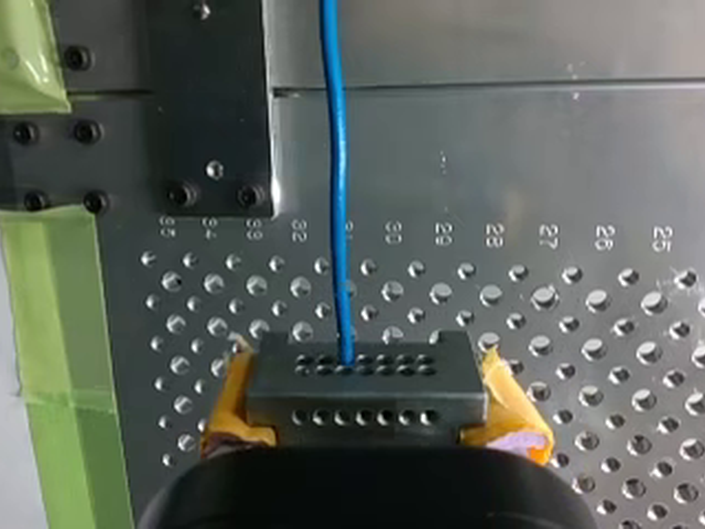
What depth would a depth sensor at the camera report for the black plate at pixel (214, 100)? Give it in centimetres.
Its depth is about 26.6 centimetres.

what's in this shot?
A blue cable runs down to a dark grey block with rows of holes, over a grey metal panel with many holes and engraved numbers, with green tape on the left.

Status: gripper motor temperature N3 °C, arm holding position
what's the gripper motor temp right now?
The gripper motor is at N3 °C.

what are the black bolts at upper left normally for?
Fastening parts together

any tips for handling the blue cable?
Move it gently and avoid kinking it or tugging hard on it.

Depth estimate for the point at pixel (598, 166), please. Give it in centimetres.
Maybe 24.5 centimetres.

